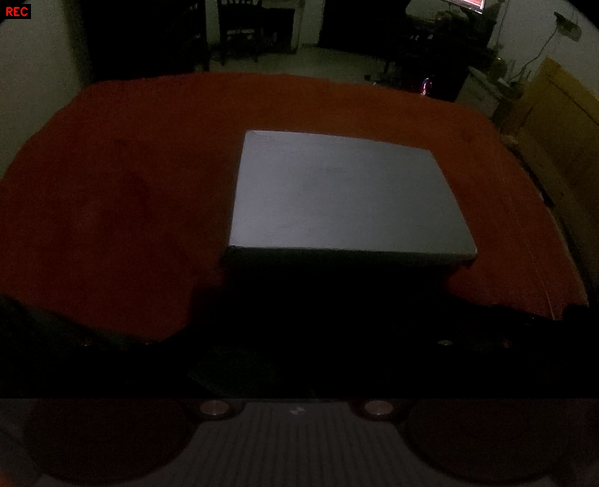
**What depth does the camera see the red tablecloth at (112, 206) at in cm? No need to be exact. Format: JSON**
{"estimate_cm": 51}

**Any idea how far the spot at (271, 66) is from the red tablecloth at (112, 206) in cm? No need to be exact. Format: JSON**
{"estimate_cm": 240}

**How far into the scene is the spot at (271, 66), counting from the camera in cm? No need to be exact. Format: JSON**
{"estimate_cm": 223}

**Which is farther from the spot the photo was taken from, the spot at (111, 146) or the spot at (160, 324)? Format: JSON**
{"estimate": "spot at (111, 146)"}

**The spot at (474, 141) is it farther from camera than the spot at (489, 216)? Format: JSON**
{"estimate": true}

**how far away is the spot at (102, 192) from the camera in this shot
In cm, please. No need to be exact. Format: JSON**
{"estimate_cm": 53}

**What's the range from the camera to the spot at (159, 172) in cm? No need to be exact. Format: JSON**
{"estimate_cm": 58}

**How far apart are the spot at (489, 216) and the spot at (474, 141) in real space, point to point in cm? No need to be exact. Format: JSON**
{"estimate_cm": 41}

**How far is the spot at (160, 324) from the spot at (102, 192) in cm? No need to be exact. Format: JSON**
{"estimate_cm": 37}

